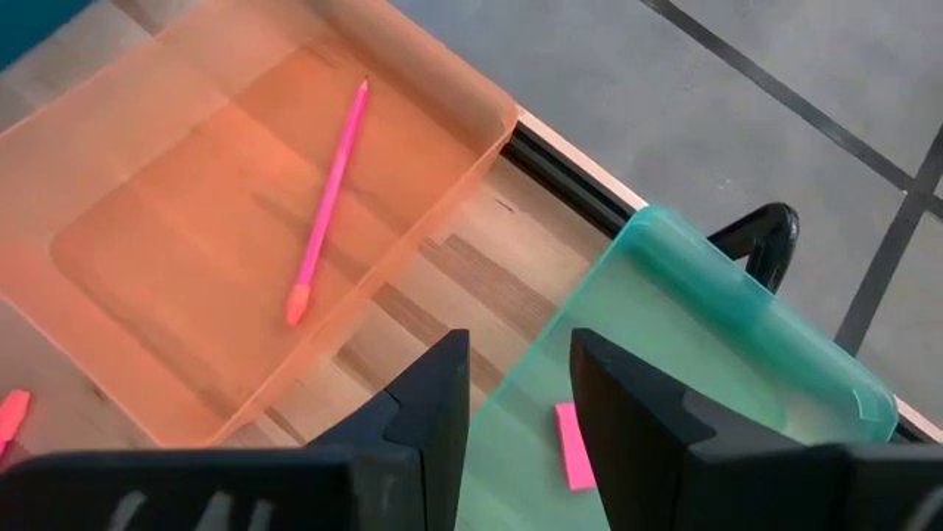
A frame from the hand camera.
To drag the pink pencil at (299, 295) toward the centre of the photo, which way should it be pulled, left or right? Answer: right
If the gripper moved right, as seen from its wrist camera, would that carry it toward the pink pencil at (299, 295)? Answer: no
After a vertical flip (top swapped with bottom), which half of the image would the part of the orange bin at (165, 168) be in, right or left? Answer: left
